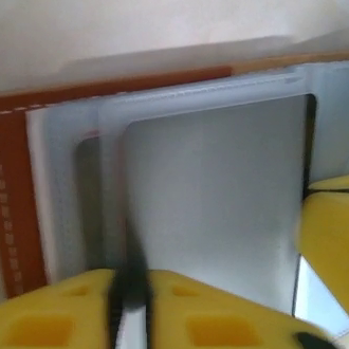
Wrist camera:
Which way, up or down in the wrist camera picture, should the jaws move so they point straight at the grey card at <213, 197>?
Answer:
up
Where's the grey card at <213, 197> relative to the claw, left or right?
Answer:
right
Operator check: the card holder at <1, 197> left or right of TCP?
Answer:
left
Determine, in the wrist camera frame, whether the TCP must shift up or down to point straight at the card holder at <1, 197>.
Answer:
up
